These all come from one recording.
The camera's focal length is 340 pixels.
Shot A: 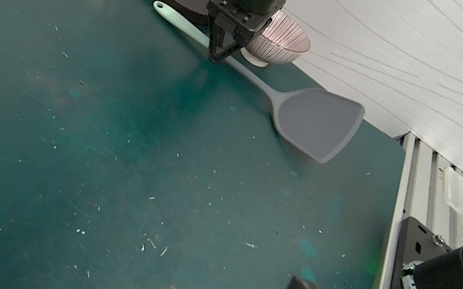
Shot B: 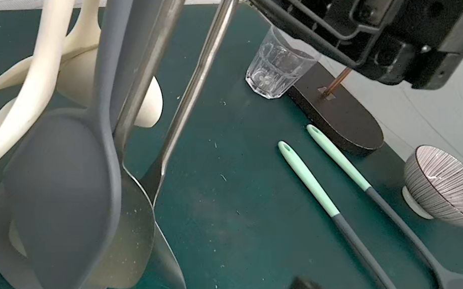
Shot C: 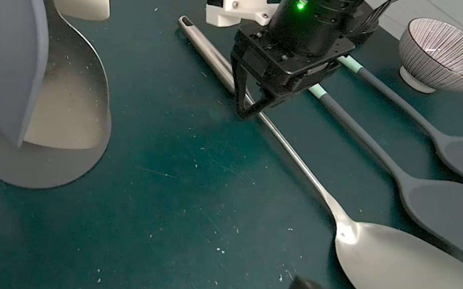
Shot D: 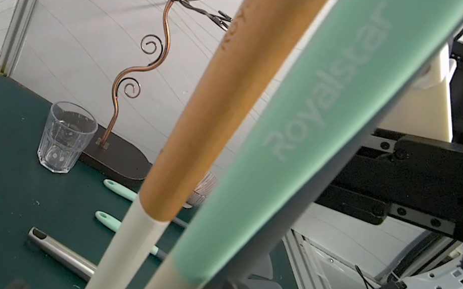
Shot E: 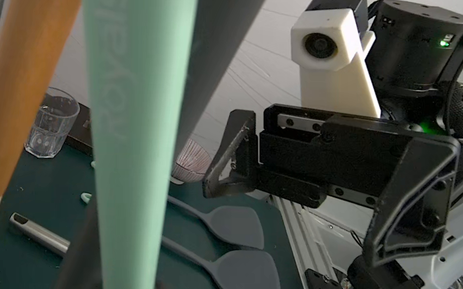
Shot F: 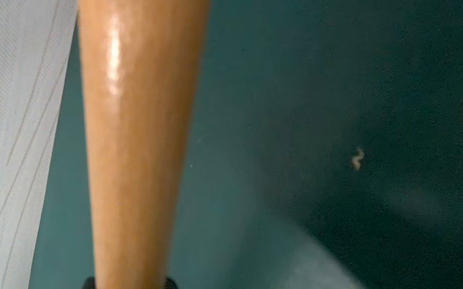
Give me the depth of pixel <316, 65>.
~106 mm
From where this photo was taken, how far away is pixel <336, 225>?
~109 mm
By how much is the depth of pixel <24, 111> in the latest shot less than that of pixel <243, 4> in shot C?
135 mm
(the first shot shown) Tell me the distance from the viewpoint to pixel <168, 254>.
~290 mm
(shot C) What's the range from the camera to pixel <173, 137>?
~351 mm
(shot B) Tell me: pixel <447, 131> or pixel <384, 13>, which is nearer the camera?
pixel <384, 13>
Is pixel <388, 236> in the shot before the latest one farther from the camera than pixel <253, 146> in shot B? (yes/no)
no
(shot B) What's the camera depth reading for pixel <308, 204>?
~485 mm
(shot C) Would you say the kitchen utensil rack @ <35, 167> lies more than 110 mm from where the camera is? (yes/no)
yes
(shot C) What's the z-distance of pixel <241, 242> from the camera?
~323 mm
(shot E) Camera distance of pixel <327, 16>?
~234 mm
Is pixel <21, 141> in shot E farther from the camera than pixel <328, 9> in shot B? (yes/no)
no
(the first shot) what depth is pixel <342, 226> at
~434 mm
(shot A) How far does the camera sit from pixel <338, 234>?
~423 mm
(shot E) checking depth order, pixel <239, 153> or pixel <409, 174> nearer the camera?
pixel <409, 174>
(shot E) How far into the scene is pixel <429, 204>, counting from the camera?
~258 mm
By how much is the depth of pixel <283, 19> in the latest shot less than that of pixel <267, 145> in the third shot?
287 mm
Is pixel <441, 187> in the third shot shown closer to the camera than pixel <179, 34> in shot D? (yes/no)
yes
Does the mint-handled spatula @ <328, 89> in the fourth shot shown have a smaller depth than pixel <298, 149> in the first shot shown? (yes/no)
yes
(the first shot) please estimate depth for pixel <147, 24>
~468 mm
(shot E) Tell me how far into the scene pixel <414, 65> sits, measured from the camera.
~309 mm
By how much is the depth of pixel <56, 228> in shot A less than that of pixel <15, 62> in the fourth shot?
395 mm
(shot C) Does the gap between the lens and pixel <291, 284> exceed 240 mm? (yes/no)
yes
